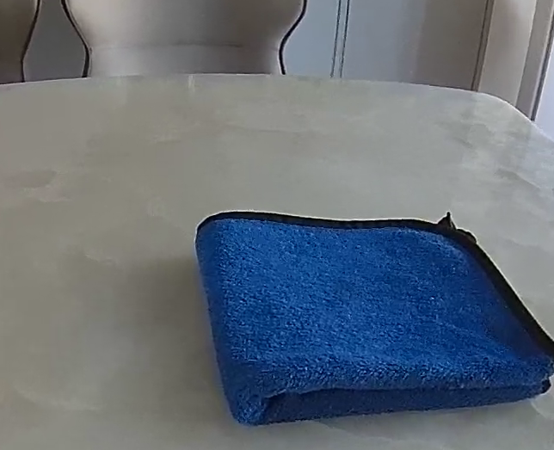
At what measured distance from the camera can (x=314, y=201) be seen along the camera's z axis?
497mm

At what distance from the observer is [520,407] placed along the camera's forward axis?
33.5 cm

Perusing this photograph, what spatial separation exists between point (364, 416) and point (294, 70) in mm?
1265

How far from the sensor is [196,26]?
120.5cm

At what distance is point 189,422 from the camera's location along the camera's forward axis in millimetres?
296

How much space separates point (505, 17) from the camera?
4.705 feet

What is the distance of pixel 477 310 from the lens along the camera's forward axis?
1.216ft

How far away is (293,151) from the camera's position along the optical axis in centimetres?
57.2

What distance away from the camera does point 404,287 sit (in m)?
0.38

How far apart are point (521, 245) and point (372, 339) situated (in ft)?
0.71

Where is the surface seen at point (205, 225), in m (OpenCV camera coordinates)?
(-0.044, 0.000, 0.401)

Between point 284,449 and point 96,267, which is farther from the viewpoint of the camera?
point 96,267

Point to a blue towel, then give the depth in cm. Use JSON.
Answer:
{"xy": [365, 315], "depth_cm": 35.0}

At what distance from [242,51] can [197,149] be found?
29.05 inches

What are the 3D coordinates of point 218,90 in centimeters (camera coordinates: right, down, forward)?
(-5.8, -14.6, 68.9)

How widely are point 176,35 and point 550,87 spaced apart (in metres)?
0.82

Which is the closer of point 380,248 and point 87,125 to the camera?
point 380,248

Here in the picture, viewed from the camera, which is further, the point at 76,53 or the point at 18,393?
the point at 76,53
